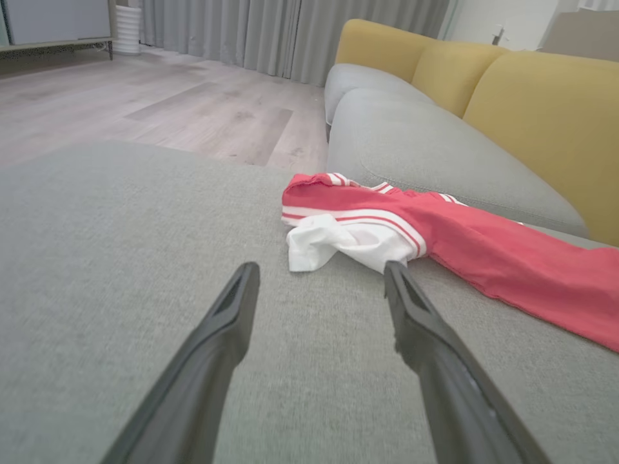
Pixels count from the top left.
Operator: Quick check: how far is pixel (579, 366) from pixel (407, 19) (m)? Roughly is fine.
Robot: 3.76m
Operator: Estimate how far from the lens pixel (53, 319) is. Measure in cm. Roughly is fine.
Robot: 19cm
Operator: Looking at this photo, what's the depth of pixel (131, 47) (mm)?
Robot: 2799mm
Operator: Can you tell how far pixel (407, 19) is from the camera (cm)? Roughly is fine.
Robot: 315cm
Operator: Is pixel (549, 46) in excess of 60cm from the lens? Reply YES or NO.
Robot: YES
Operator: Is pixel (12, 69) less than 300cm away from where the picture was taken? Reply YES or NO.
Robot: YES
